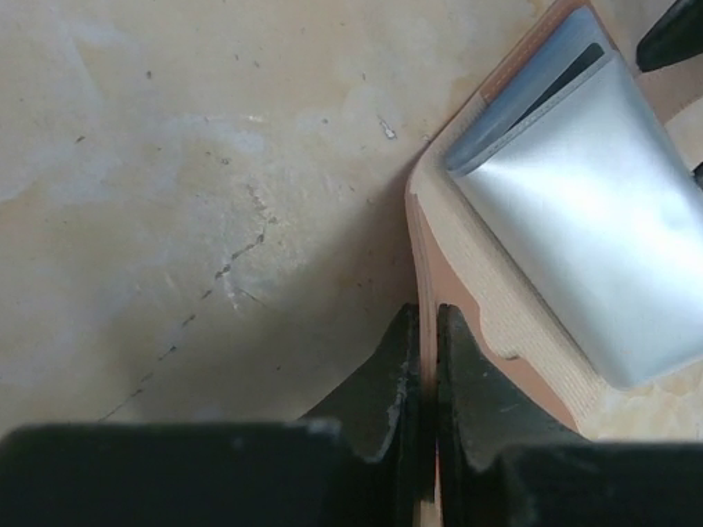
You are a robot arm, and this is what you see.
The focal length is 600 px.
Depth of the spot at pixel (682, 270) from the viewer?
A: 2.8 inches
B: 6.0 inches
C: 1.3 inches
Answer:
B
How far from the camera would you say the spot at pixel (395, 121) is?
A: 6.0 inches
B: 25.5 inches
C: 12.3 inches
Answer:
A
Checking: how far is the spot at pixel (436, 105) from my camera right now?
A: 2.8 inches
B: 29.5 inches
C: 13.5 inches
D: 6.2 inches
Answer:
D
